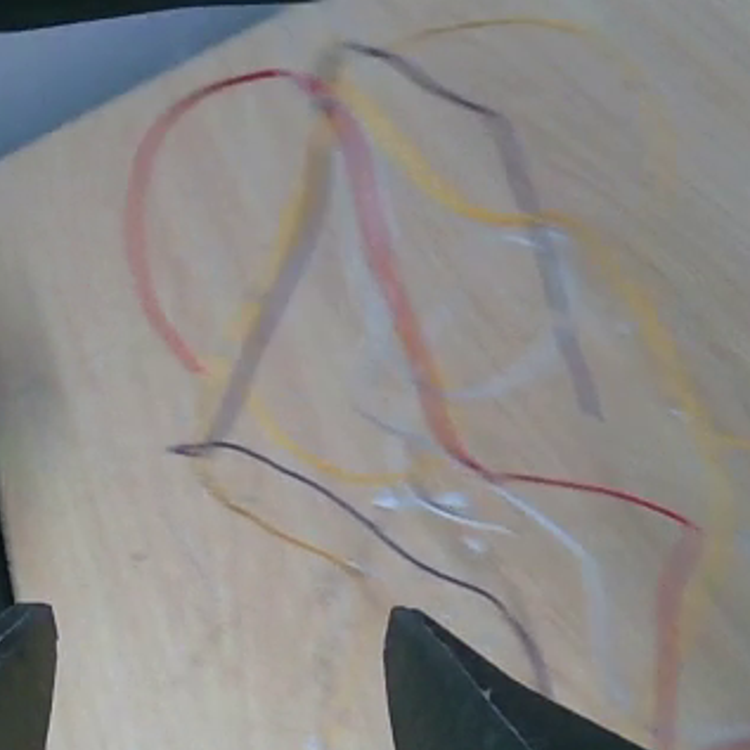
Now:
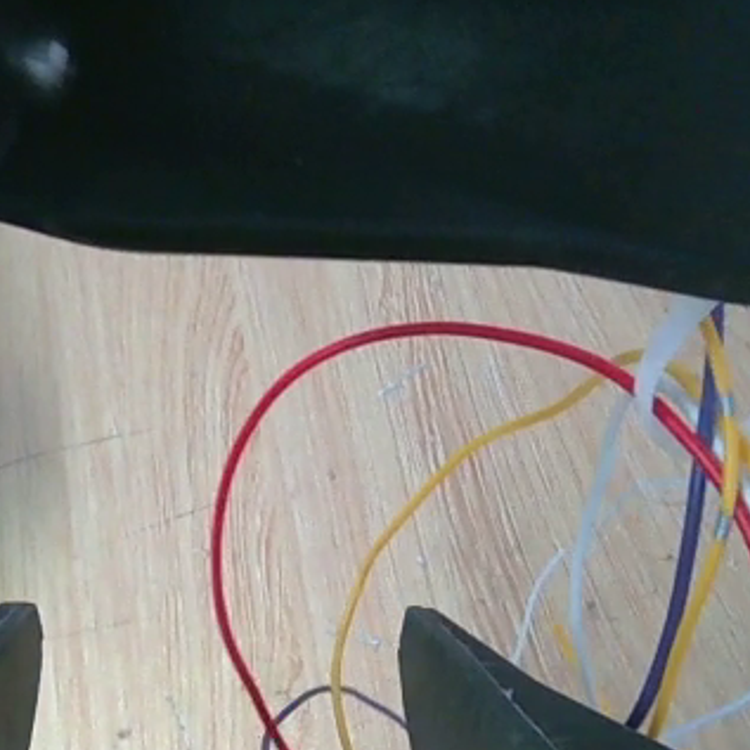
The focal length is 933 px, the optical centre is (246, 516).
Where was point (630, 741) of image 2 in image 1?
on the gripper
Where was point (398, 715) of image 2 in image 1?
[340, 493]
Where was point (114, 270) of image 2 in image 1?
[73, 233]
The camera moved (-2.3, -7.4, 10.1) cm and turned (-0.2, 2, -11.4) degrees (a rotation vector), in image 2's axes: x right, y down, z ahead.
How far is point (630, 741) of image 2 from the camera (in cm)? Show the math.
In image 1: it moves with the camera, so can't triangulate
Depth ≈ 8.9 cm
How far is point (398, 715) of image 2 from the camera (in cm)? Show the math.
In image 1: (340, 493)
Lens distortion: small
Corrected for the turn = (340, 493) rotated by (0.2, -2, 11.4) degrees = (310, 506)
Disparity in y = 506 - 715 = -209 px
Pixels from centre = 506 - 516 = -10 px
Depth = (focal length × move down - pixels from centre × move ahead) / disparity = (933 × (-7.4) - (-10) × 10.1) / (-209) = (-6904.2 - (-101)) / (-209) = -6803.2 / (-209) = 32.6 cm
